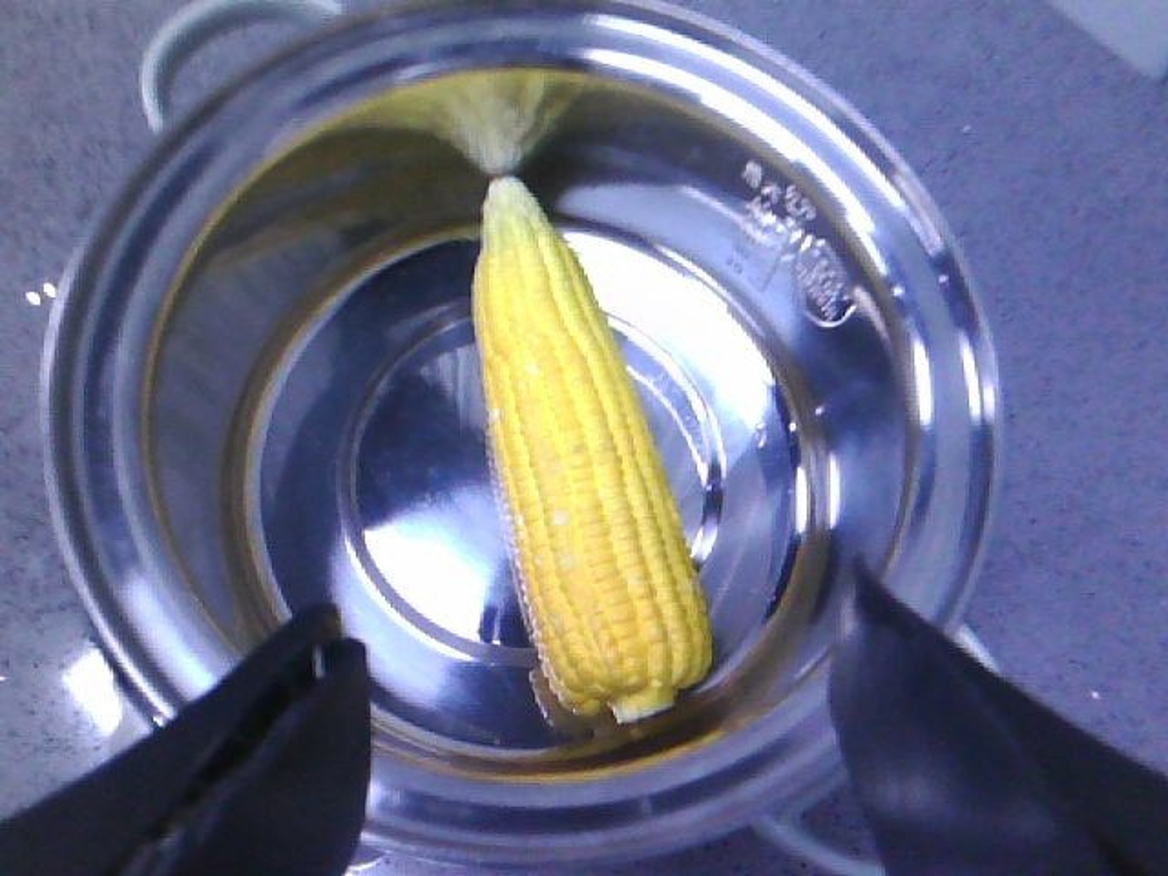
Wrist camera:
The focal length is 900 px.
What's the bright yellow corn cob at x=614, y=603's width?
1.9 inches
